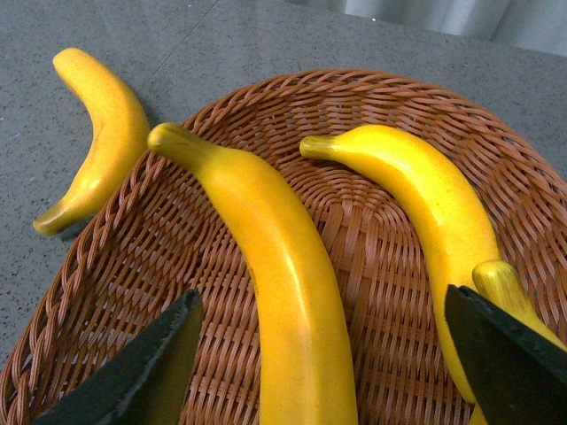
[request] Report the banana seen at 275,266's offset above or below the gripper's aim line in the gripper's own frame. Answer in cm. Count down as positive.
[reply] 2.8
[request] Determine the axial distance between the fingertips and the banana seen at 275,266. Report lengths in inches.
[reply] 1.9
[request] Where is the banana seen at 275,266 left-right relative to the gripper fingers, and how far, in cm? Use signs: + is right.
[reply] -1.2
